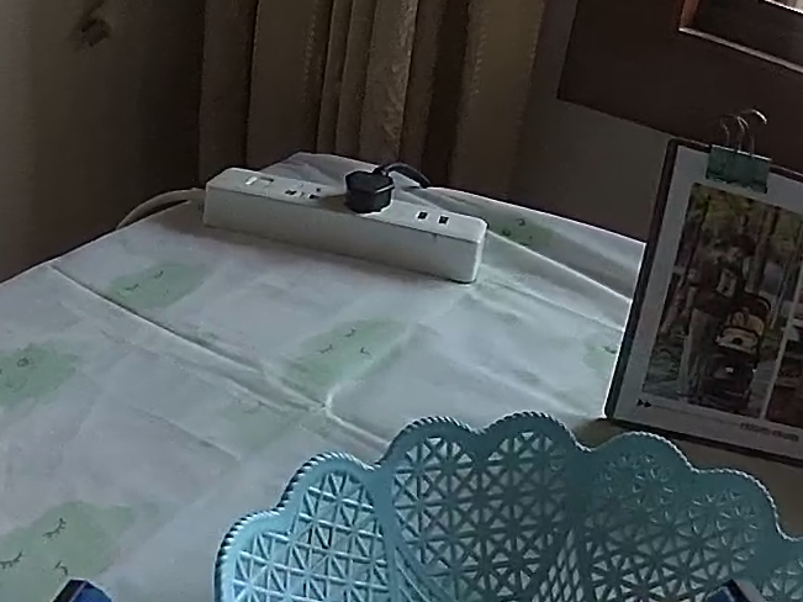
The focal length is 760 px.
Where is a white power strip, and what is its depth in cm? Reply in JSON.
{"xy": [420, 237], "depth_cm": 47.2}
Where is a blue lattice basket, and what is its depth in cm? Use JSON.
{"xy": [502, 543], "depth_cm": 26.2}
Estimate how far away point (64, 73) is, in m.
0.67
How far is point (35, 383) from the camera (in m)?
0.33
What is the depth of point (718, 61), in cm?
69.9
